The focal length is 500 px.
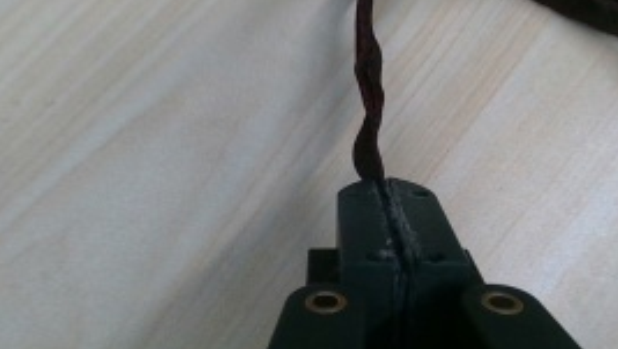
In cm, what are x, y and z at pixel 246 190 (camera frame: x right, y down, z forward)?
(-1.6, 0.4, 13.2)

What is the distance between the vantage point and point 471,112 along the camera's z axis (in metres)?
0.136

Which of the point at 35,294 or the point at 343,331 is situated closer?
the point at 343,331

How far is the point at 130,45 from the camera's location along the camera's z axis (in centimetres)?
14.0

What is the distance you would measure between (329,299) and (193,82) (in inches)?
3.29

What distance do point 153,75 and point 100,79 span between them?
14 mm

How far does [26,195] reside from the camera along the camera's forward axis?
133 millimetres

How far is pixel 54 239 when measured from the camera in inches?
5.13

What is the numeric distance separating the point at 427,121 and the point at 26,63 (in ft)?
0.356

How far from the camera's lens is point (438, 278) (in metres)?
0.079

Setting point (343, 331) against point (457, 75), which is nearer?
point (343, 331)

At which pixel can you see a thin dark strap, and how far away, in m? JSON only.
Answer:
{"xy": [369, 109], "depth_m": 0.134}

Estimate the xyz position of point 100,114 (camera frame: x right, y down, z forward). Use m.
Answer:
(-0.055, -0.016, 0.136)

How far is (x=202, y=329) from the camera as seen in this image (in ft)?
0.413

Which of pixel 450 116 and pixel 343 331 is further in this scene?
pixel 450 116

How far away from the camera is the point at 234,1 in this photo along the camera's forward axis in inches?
5.60

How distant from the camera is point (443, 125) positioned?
0.135 metres
